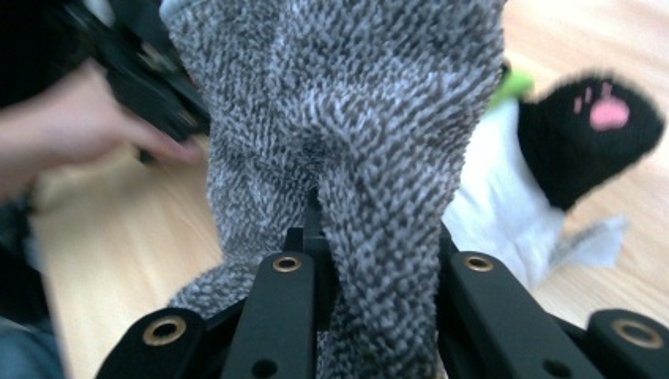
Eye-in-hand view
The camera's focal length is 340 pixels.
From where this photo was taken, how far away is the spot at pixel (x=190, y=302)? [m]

0.090 m.

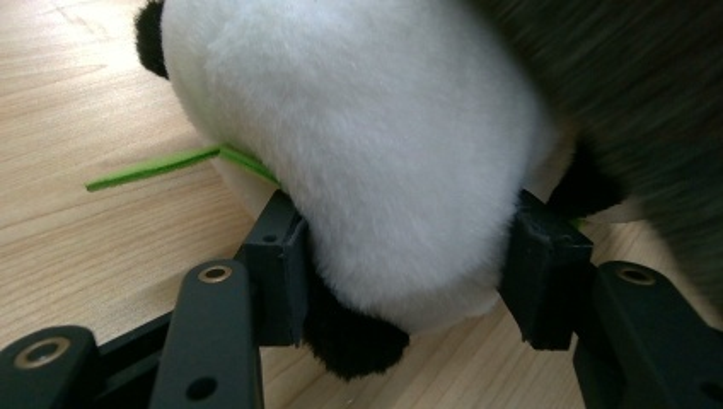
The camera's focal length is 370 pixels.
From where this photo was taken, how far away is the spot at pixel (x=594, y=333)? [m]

0.068 m.

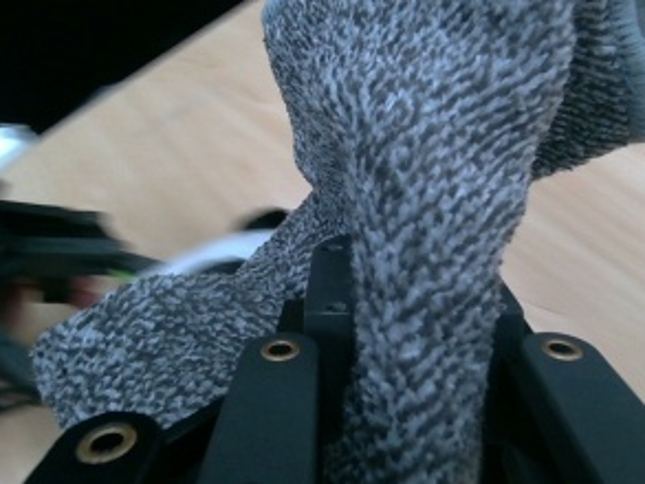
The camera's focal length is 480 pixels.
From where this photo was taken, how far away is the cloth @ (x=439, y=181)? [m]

0.073 m.

